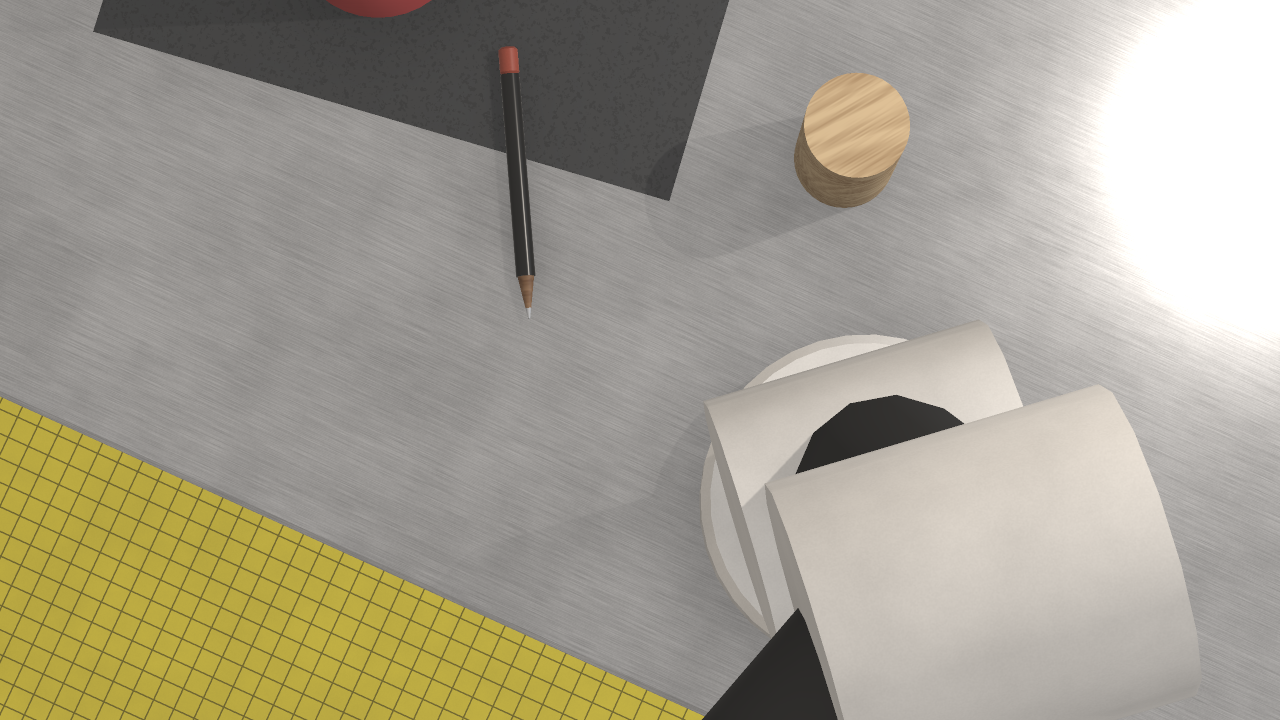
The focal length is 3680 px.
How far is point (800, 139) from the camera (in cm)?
152.3
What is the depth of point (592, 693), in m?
2.257
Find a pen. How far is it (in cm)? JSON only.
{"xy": [517, 172], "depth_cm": 157.1}
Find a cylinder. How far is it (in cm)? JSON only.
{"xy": [851, 139], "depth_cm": 149.1}
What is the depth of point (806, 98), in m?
1.583
